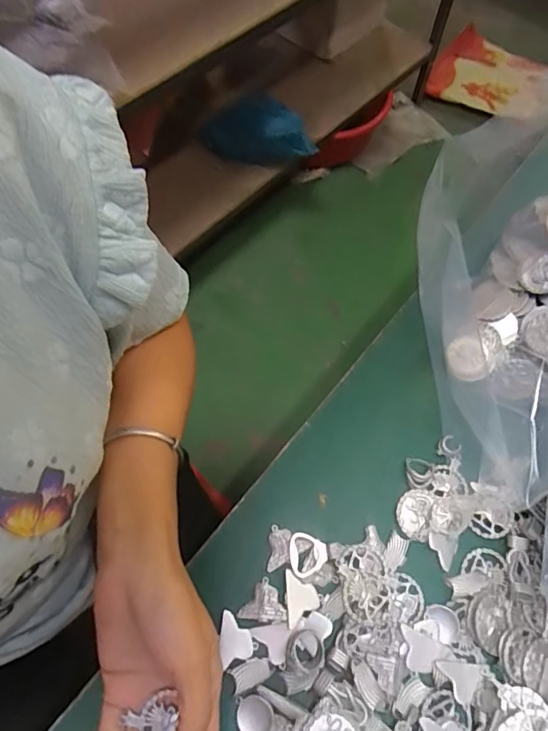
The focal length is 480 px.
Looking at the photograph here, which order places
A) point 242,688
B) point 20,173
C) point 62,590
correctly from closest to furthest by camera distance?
point 20,173
point 242,688
point 62,590

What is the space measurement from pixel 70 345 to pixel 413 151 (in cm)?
159.4

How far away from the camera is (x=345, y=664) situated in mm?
316

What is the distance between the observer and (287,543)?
0.351m

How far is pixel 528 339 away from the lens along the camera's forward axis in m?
0.410

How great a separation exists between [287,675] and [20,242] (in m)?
0.301

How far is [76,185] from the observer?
0.750ft

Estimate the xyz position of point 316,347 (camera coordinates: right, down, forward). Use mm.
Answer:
(109, -47, 1240)

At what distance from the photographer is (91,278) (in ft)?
0.842

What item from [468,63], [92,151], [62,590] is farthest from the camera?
[468,63]

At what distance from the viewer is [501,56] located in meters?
1.581

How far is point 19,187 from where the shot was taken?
0.203m

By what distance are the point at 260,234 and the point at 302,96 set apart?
0.440 m

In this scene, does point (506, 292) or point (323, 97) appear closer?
point (506, 292)

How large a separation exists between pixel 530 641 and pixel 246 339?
3.260 ft

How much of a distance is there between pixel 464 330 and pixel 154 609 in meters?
0.327

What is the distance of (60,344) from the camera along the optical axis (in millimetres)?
259

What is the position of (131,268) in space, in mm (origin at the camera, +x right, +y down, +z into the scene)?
(-77, -52, 259)

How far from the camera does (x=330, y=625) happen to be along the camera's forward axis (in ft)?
1.065

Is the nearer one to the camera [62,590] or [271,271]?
[62,590]

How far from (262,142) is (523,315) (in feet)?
3.033

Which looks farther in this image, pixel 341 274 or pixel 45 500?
pixel 341 274

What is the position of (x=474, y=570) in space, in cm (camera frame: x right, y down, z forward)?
(14.6, 14.9, 35.0)
